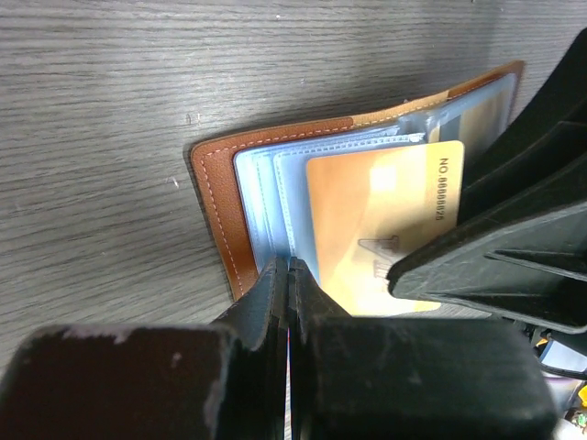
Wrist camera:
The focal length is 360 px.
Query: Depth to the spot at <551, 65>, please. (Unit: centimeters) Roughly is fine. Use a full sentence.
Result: From where the picture was taken, the spot at <551, 65> is about 24 cm away.
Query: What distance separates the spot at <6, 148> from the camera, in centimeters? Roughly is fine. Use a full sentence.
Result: The distance from the camera to the spot at <6, 148> is 9 cm.
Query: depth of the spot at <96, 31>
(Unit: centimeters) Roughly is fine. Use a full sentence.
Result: The spot at <96, 31> has a depth from the camera of 10 cm.
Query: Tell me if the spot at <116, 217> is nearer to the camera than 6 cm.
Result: no
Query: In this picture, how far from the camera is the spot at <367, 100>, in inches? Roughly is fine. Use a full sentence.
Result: The z-distance from the camera to the spot at <367, 100> is 6 in.
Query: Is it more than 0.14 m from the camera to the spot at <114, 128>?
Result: no
